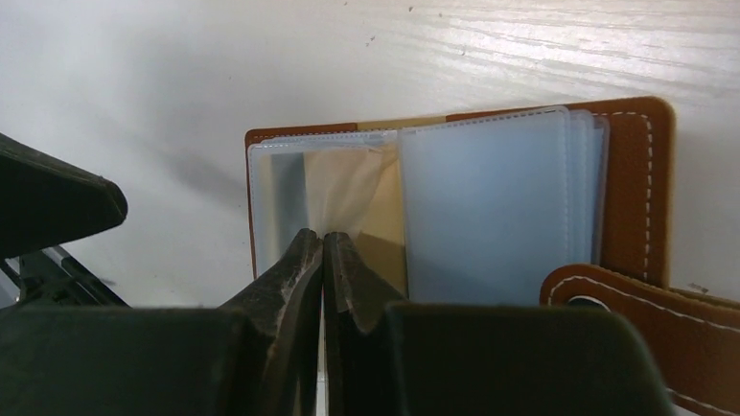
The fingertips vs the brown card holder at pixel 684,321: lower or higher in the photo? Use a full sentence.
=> The fingertips are higher in the photo.
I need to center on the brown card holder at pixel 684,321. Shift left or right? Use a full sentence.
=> With the gripper as reference, the brown card holder at pixel 684,321 sits to the right.
